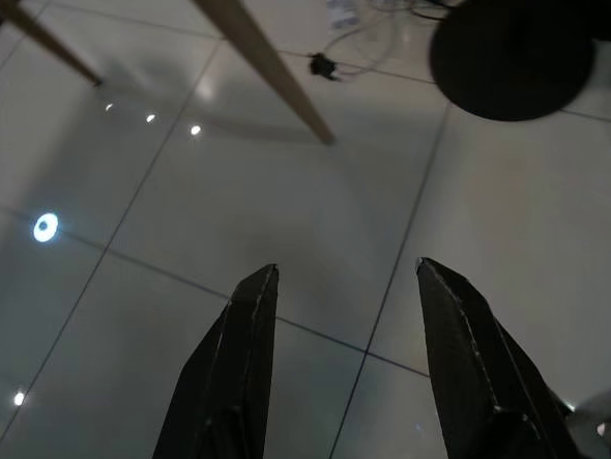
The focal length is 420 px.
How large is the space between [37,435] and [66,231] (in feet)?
1.35

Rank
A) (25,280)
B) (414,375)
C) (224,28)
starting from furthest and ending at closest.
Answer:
(25,280) > (414,375) > (224,28)

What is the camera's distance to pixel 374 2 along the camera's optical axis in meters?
1.01

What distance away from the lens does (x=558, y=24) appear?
35.31 inches

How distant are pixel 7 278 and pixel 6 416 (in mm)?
287

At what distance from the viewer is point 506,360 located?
0.07 metres

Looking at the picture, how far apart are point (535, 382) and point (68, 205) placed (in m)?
1.10

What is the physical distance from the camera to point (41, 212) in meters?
1.01

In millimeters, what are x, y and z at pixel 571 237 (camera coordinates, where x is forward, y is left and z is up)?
(790, -498, -16)

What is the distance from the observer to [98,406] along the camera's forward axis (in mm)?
835

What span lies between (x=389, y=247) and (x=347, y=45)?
1.608 feet

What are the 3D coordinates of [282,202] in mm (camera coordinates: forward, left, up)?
(895, 47, 56)

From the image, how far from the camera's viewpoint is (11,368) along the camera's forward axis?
89.7 centimetres

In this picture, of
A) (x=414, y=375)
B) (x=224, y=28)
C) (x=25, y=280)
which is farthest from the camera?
(x=25, y=280)

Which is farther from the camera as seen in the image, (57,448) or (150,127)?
(150,127)

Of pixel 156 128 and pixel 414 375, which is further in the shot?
pixel 156 128

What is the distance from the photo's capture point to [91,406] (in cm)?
83.8

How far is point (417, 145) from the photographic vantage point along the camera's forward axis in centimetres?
87.7

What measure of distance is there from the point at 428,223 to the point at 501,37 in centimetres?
45.0

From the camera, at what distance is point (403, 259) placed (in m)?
0.82

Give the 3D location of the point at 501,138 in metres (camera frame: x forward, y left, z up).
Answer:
(0.857, -0.399, 0.185)

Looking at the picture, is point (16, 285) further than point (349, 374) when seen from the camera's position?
Yes

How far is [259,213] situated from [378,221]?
24.5cm
